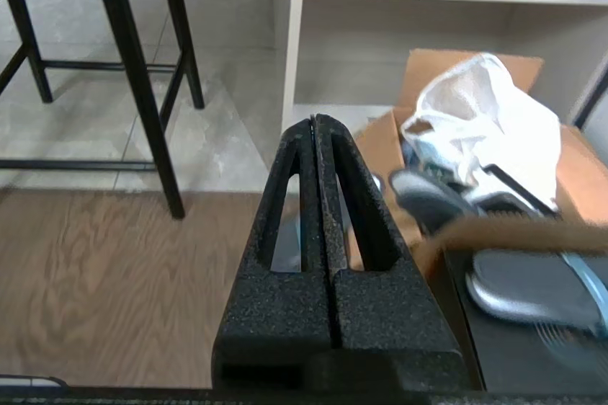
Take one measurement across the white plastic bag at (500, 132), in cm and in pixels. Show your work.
Actual size ≈ 24.6 cm
Edges: (424, 89), (556, 163)
Size in pixels = √((556 - 424)² + (163 - 89)²) = 151 px
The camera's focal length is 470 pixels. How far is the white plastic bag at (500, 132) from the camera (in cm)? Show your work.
Depth = focal length × actual size / size in pixels = 470 × 24.6 / 151 = 76.6 cm
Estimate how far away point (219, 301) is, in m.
0.836
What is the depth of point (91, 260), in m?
0.888
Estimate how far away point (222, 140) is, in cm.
115.5
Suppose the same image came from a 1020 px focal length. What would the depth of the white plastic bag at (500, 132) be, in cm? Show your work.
Depth = focal length × actual size / size in pixels = 1020 × 24.6 / 151 = 166.2 cm
